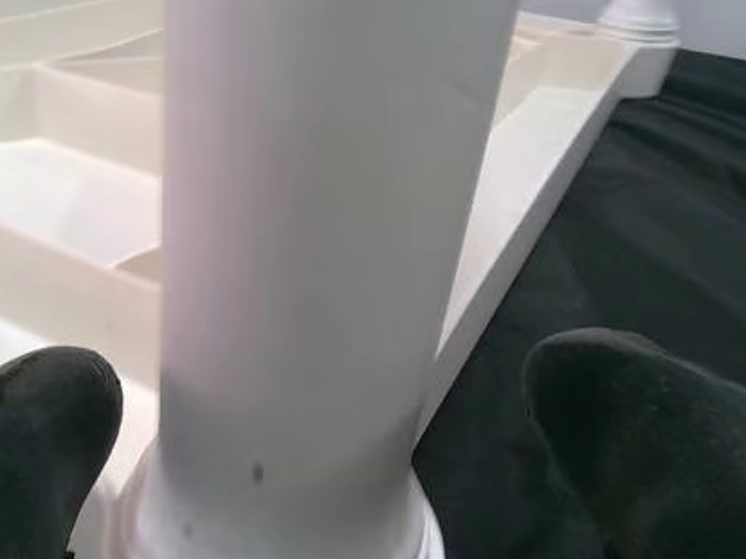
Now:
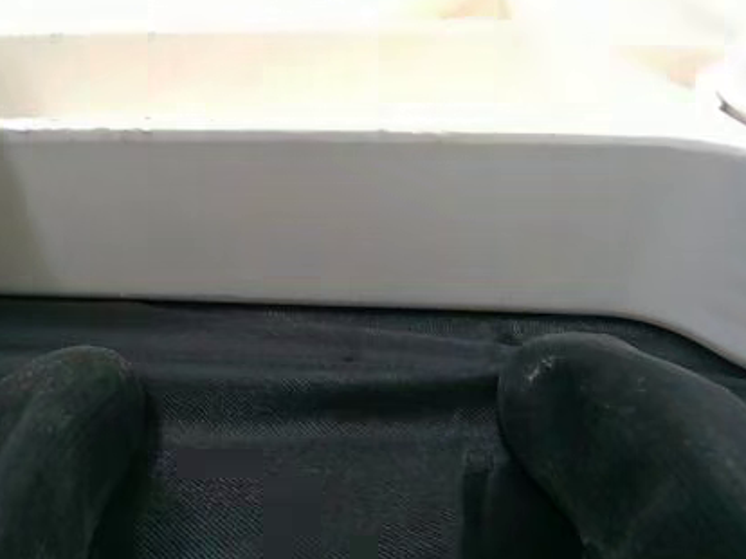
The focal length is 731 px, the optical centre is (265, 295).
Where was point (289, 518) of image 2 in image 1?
out of view
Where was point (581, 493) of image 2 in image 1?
on the gripper
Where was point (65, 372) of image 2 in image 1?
on the gripper
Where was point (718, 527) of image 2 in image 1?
on the gripper
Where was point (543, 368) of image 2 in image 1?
on the gripper
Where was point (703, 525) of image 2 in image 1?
on the gripper
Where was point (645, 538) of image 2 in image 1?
on the gripper
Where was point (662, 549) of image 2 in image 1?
on the gripper
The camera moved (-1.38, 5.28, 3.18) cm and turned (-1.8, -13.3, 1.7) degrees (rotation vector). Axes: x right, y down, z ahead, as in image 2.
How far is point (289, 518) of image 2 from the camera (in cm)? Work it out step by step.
Same point in image 1: out of view, so can't triangulate
Estimated depth ≈ 9.4 cm
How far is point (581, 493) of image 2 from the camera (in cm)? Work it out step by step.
Same point in image 1: it moves with the camera, so can't triangulate
Estimated depth ≈ 7.9 cm
